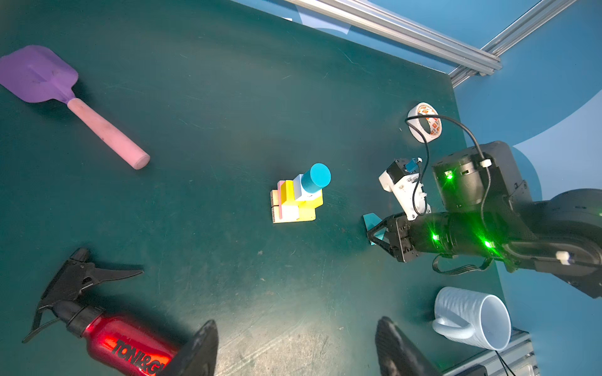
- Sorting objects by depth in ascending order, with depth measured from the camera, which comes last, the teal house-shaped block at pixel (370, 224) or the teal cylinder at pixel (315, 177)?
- The teal house-shaped block
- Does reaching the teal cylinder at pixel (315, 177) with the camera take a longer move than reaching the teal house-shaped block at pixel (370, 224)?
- No
